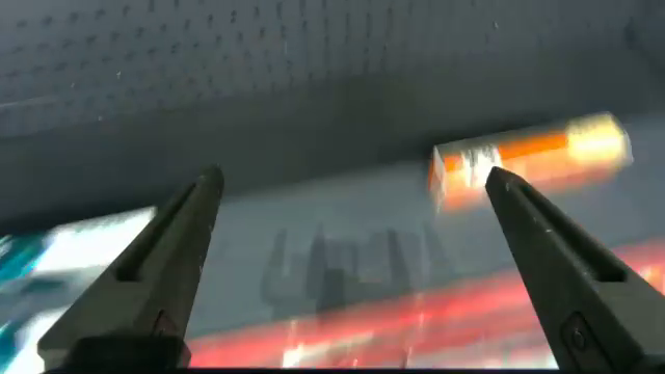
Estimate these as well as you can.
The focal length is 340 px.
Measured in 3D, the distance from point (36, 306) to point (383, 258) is 31.3 cm.
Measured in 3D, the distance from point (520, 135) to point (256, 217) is 31.6 cm.
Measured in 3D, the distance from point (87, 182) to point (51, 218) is 5.5 cm.
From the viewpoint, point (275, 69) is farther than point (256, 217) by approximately 6.5 cm.
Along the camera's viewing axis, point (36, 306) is 30.2 cm out.
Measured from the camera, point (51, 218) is 39.7 cm away.
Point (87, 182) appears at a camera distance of 42.0 cm.
